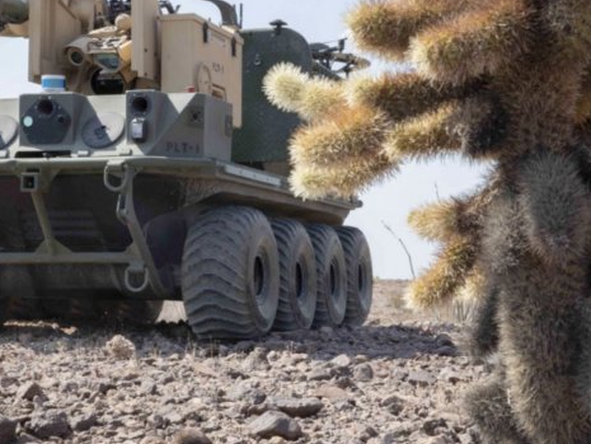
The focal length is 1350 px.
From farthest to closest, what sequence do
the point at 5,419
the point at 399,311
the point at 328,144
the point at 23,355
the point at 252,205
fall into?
the point at 399,311
the point at 252,205
the point at 23,355
the point at 5,419
the point at 328,144

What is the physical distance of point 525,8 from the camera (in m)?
4.53

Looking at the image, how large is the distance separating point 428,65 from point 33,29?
730 centimetres

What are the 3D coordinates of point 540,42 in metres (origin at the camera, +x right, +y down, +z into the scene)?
(0.83, -0.61, 4.57)

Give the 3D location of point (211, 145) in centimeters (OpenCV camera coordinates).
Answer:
(-62, -57, 1000)

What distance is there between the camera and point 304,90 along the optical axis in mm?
5019

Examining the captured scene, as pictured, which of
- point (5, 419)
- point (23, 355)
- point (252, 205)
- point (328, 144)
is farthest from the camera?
point (252, 205)

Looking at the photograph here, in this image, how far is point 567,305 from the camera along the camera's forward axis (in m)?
4.63

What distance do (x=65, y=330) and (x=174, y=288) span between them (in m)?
1.72

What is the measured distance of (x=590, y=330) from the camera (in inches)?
180

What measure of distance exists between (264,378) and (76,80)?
459 cm

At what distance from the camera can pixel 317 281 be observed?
12422mm

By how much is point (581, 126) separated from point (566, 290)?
0.63 m

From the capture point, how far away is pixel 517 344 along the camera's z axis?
4.69 m

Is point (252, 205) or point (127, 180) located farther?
point (252, 205)

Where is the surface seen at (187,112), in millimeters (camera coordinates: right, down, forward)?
(-785, -794, 9799)

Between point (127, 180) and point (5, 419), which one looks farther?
point (127, 180)

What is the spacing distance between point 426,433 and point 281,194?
5843mm

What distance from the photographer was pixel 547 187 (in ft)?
14.7

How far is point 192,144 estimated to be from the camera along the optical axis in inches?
387

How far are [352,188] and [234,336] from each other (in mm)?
5412

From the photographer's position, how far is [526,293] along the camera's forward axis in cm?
466

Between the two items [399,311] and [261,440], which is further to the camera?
[399,311]
